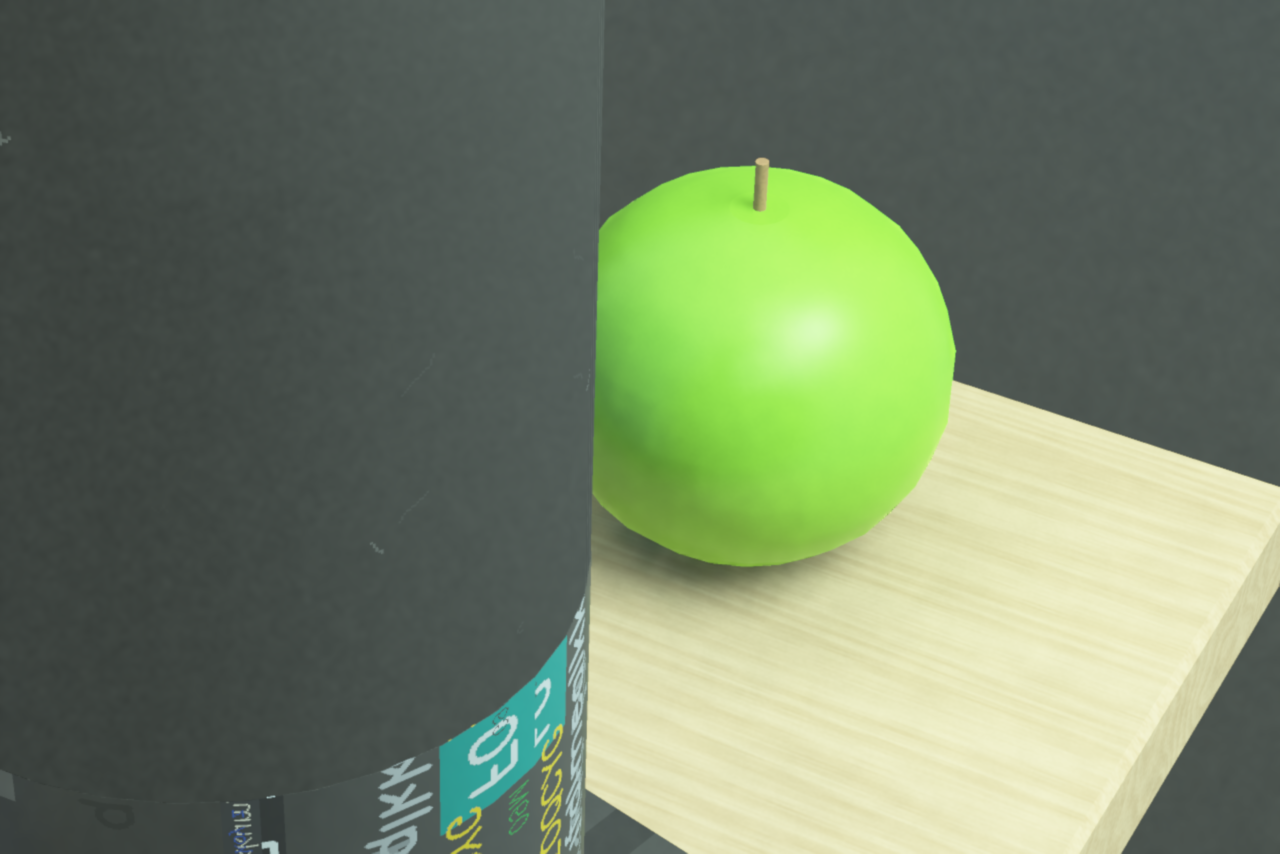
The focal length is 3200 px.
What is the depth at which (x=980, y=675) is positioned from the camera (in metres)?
0.600

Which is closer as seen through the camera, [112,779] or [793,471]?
[112,779]

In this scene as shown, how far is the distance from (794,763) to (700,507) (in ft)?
0.164

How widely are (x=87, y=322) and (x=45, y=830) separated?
0.231 feet

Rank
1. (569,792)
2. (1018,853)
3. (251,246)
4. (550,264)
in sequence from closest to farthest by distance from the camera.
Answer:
(251,246)
(550,264)
(569,792)
(1018,853)

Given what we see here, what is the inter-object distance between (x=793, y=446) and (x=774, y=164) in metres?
0.406

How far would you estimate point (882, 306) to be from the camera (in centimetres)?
58.7

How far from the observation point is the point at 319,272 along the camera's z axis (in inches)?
12.05

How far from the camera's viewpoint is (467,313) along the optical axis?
1.051 ft

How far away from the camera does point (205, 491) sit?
12.53 inches

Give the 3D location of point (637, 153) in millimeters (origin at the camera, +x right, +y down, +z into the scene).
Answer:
(-1, -86, 1001)

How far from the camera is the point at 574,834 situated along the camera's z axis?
393 millimetres

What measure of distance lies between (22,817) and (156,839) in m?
0.016

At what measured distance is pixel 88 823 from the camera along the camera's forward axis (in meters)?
0.347

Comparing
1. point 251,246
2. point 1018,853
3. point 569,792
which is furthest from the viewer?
point 1018,853

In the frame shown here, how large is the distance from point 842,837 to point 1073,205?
0.403m

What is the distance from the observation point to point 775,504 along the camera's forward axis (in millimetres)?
587

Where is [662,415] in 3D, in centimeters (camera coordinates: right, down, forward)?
(0.4, -0.2, 58.2)

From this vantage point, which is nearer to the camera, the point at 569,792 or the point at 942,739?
the point at 569,792

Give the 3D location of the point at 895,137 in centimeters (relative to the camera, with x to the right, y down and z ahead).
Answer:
(7.6, -8.6, 95.0)

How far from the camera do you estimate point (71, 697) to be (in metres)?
0.336

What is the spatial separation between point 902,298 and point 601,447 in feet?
0.204
